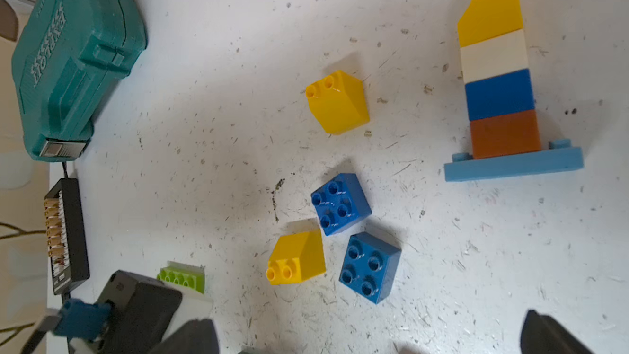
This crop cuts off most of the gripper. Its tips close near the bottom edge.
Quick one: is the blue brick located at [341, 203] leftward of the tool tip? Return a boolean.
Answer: True
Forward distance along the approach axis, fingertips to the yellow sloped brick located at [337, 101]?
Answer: 0.152 m.
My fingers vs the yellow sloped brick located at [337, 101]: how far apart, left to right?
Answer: 0.020 m to the left.
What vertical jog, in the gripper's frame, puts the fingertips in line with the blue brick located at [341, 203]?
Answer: 0.036 m down.
